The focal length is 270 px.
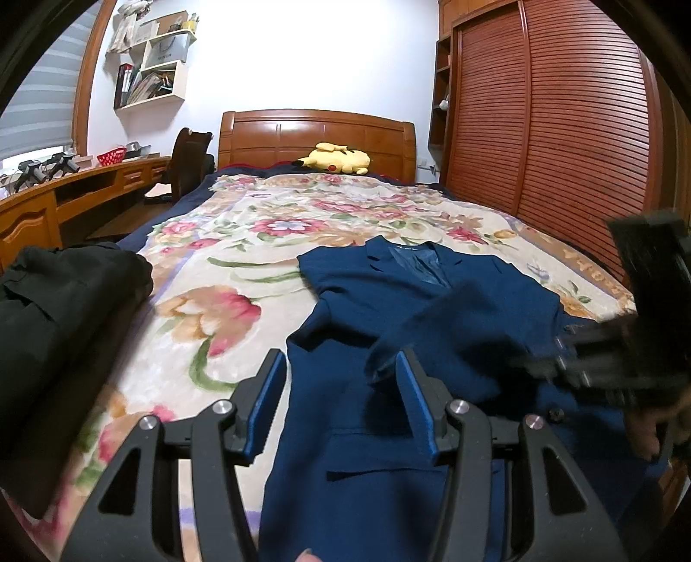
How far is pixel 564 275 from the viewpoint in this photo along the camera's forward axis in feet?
1.78

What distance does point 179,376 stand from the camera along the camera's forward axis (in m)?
0.22

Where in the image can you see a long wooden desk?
[65,195]

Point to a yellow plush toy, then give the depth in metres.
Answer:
(337,157), 1.574 metres

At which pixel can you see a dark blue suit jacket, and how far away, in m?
(346,311), 0.294 m

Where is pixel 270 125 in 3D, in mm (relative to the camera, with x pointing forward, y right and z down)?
(1591, -523, -1151)

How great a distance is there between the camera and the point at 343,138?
1.72 meters

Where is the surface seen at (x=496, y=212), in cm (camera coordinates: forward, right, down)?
(90.3, 60.7, -29.5)

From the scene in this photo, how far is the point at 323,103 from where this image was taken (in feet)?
5.39

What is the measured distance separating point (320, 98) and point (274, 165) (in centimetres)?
69.1

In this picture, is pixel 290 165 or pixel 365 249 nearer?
pixel 365 249

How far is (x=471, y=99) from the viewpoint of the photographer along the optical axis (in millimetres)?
1244

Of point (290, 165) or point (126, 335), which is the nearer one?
point (126, 335)

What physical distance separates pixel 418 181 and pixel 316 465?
2275 millimetres

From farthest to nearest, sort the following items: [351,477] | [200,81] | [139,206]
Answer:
1. [200,81]
2. [139,206]
3. [351,477]

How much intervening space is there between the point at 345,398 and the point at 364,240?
47.8 cm

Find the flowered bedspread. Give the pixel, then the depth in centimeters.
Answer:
(225, 277), 40.9 centimeters

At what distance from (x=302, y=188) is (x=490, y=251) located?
103.4 centimetres

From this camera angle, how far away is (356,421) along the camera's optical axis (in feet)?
0.59

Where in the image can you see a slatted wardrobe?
(562, 130)

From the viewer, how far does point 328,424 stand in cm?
17.4

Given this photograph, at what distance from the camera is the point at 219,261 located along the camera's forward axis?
0.46 meters

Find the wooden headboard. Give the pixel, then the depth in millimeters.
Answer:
(315, 130), 1666 millimeters
